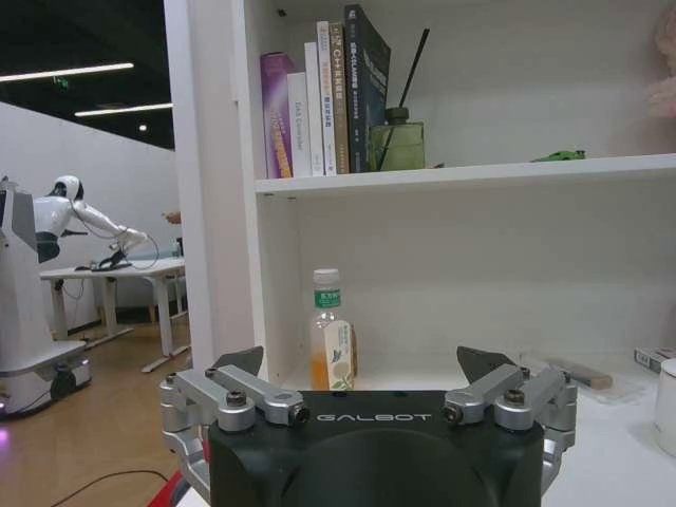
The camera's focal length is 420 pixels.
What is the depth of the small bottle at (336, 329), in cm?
65.6
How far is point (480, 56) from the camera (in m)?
0.78
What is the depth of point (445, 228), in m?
0.82
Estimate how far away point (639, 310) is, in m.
0.78
